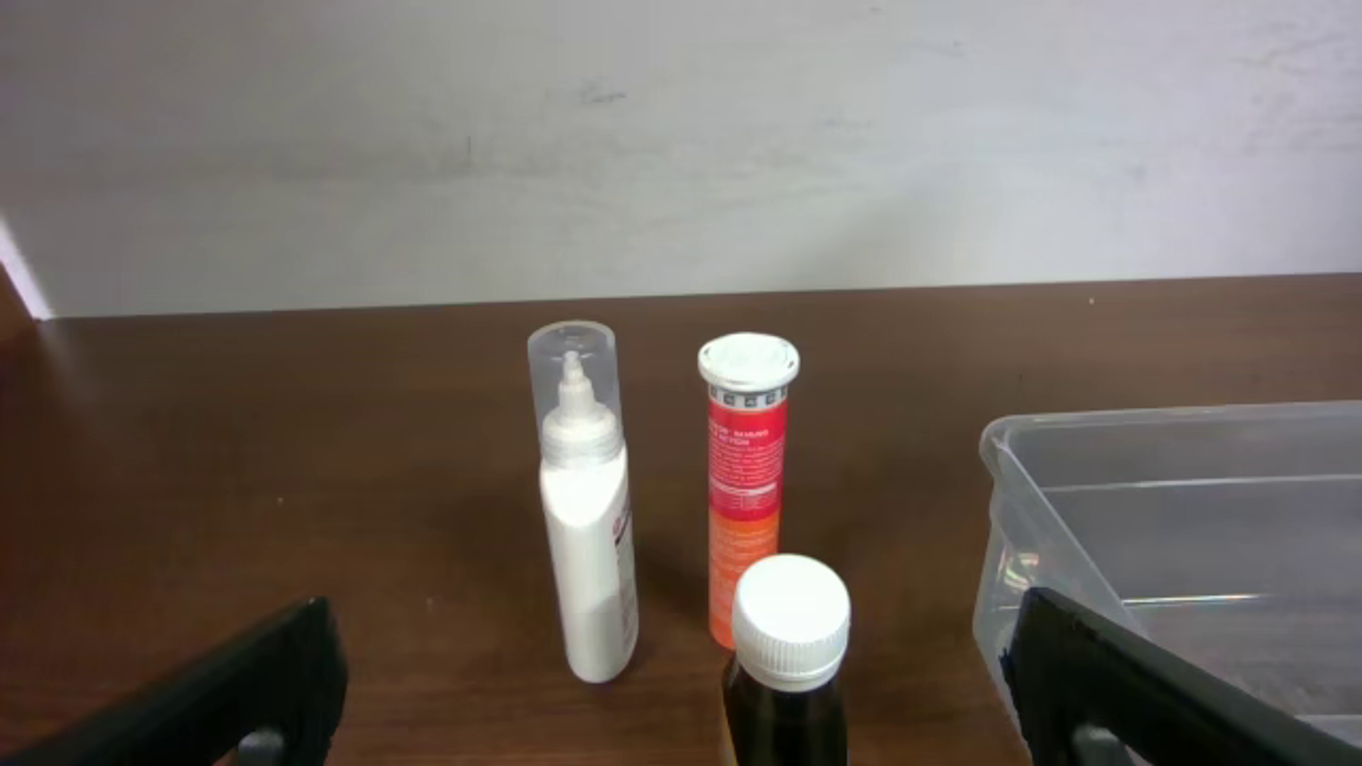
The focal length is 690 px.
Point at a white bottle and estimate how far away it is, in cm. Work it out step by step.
Location: (584, 469)
Endpoints: (547, 519), (628, 514)
Apparent size = sqrt((628 - 547)**2 + (519 - 514)**2) = 81 px
Real size ~ 2.8 cm
Distance from the camera = focal length * real size / apparent size = 690 * 2.8 / 81 = 23.9 cm
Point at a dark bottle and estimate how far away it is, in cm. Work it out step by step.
Location: (792, 605)
Endpoints: (731, 660), (839, 661)
Apparent size = sqrt((839 - 731)**2 + (661 - 660)**2) = 108 px
Real size ~ 2.8 cm
Distance from the camera = focal length * real size / apparent size = 690 * 2.8 / 108 = 17.9 cm
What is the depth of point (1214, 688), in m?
0.066
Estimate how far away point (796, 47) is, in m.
0.529
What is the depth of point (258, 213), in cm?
58.1
